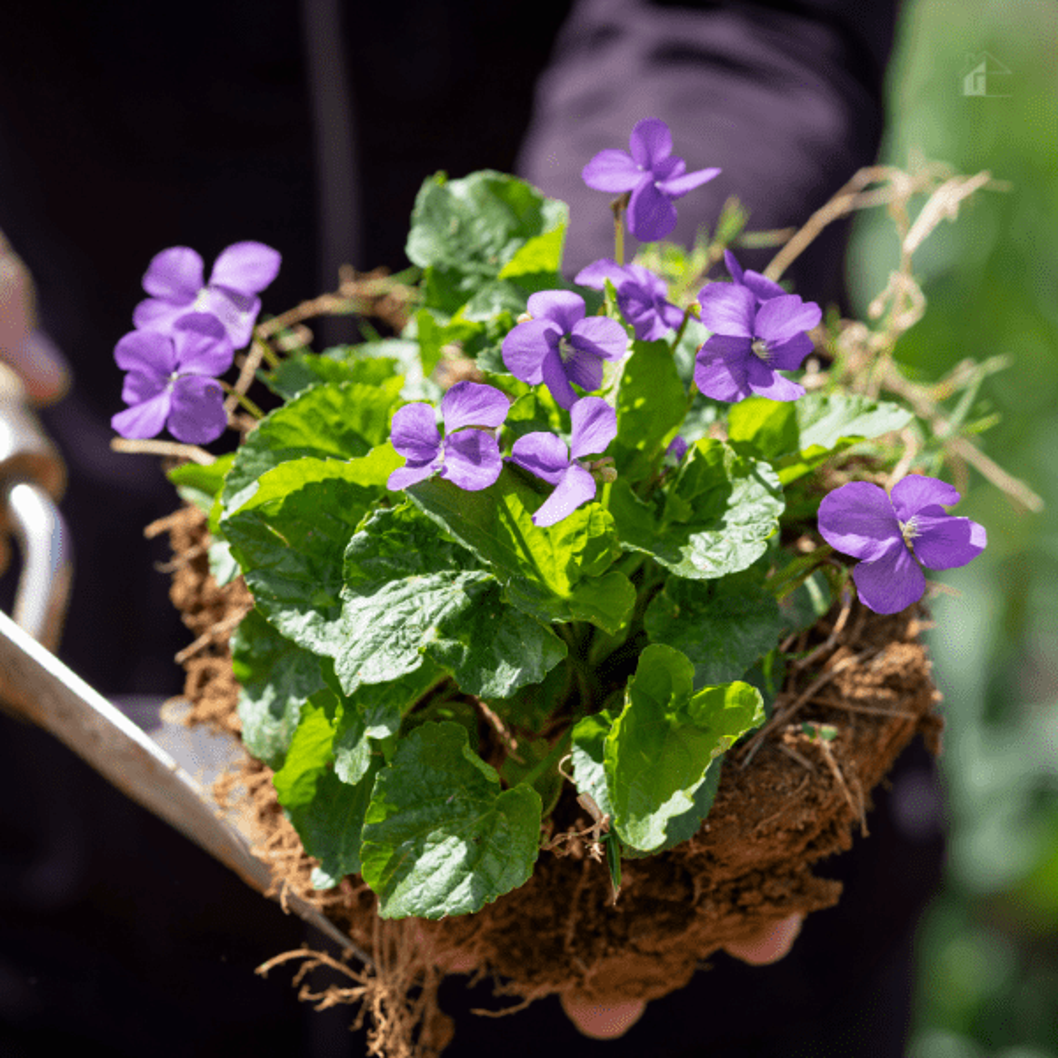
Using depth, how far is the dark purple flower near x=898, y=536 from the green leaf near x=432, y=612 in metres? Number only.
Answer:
0.079
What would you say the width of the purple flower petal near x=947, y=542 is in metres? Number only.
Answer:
0.009
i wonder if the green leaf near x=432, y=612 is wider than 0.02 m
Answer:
Yes
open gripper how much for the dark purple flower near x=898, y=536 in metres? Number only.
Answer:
0.027
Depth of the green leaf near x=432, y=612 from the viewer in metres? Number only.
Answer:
0.248
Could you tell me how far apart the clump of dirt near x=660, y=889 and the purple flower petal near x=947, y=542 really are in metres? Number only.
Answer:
0.096
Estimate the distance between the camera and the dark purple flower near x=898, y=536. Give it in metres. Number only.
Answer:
0.239
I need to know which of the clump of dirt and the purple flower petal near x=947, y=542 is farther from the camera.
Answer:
clump of dirt
